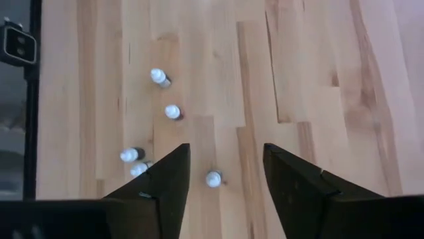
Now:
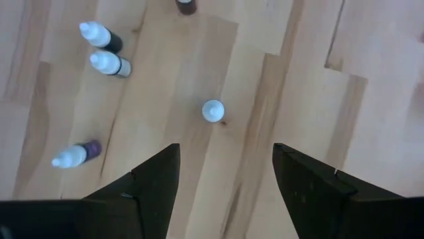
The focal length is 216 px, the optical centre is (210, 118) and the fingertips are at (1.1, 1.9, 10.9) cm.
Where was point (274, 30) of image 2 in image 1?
[236, 111]
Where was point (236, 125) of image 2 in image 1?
[233, 181]
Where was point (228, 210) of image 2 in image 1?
out of view
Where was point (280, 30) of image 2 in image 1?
[240, 110]
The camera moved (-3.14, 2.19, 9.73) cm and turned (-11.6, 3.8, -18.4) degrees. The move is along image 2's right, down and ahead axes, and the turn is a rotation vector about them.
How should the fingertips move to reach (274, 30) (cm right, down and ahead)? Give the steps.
Match in image 1: (236, 111)
Lens distortion: small
Without the rotation = (236, 111) rotated by (11.6, -3.8, 18.4) degrees = (230, 74)
Parallax in x = 230 - 274 = -44 px
Pixels from centre = 230 - 210 = 20 px
Depth = (focal length × move right - pixels from centre × move ahead) / parallax = (216 × (-3.14) - 20 × 9.73) / (-44) = (-678.24 - 194.6) / (-44) = -872.84 / (-44) = 19.8 cm
Right of the camera = (x - centre x) × depth / focal length = (274 - 210) × 19.8 / 216 = 5.9 cm
Down from the camera = (y - centre y) × depth / focal length = (30 - 118) × 19.8 / 216 = -8.1 cm
Offset = (right, down, depth) - fingertips = (5.9, -8.1, 19.8) - (1.1, 1.9, 10.9) = (4.8, -10.0, 8.9) cm
Between the fingers? no
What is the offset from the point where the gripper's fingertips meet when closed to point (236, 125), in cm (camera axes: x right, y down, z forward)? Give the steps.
Match in image 1: (233, 181)
Lens distortion: small
Without the rotation = (233, 181) rotated by (11.6, -3.8, 18.4) degrees = (205, 138)
Parallax in x = 205 - 236 = -31 px
Pixels from centre = 205 - 210 = -5 px
Depth = (focal length × move right - pixels from centre × move ahead) / parallax = (216 × (-3.14) - (-5) × 9.73) / (-31) = (-678.24 - (-48.65)) / (-31) = -629.59 / (-31) = 20.3 cm
Right of the camera = (x - centre x) × depth / focal length = (236 - 210) × 20.3 / 216 = 2.4 cm
Down from the camera = (y - centre y) × depth / focal length = (125 - 118) × 20.3 / 216 = 0.7 cm
Offset = (right, down, depth) - fingertips = (2.4, 0.7, 20.3) - (1.1, 1.9, 10.9) = (1.3, -1.2, 9.4) cm
Between the fingers? no
